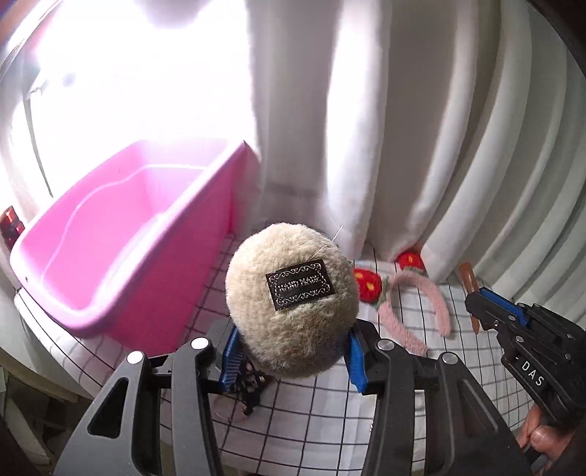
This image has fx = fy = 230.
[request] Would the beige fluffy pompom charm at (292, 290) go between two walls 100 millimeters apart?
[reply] yes
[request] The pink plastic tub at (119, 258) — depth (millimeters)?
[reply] 341 millimeters
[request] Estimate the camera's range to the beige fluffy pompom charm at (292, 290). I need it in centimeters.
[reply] 8.7 centimeters
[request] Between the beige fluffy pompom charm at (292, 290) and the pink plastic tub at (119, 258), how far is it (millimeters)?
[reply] 424 millimeters
